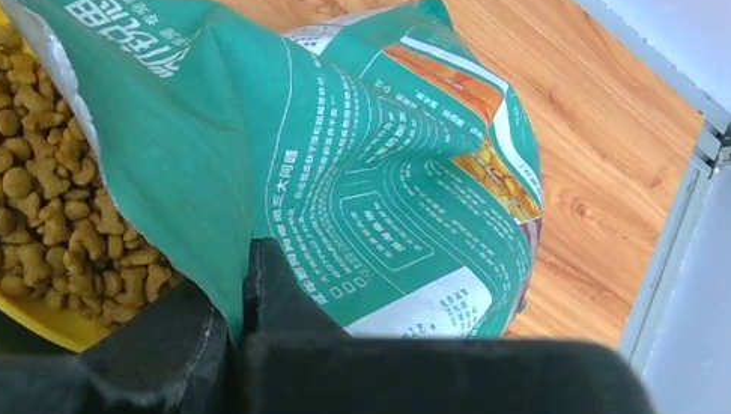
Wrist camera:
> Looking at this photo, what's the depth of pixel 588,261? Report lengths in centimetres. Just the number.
55.8
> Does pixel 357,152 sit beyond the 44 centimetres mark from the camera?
no
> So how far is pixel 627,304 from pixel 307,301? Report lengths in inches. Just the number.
20.8
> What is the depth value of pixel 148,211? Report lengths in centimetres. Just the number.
9.7
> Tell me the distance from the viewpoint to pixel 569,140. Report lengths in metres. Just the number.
0.556
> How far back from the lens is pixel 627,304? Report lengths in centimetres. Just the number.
57.7
